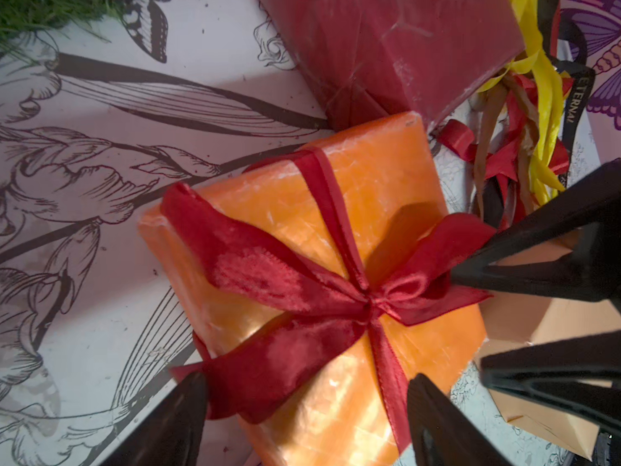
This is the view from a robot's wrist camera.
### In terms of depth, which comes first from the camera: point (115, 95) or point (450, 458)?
point (450, 458)

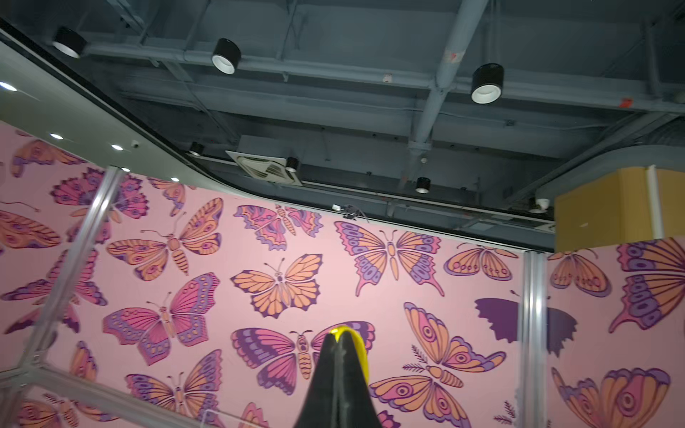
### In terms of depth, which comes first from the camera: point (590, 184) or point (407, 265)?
point (407, 265)

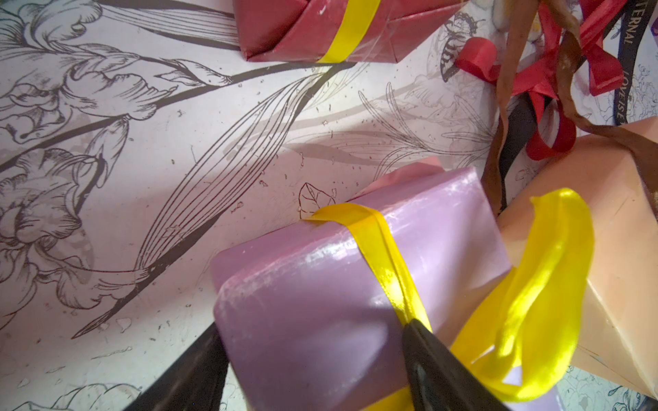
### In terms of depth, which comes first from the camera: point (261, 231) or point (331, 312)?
point (331, 312)

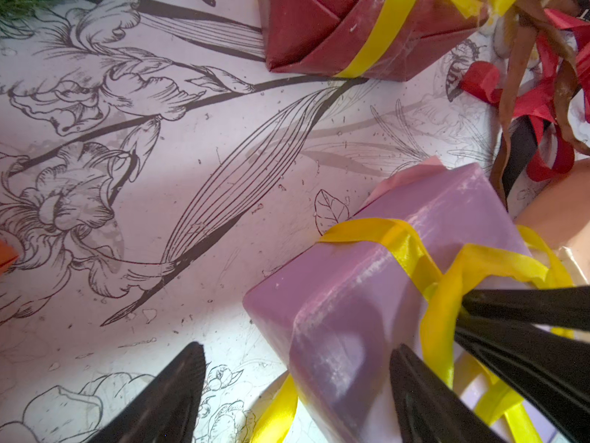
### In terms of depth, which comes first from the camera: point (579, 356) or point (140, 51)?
point (579, 356)

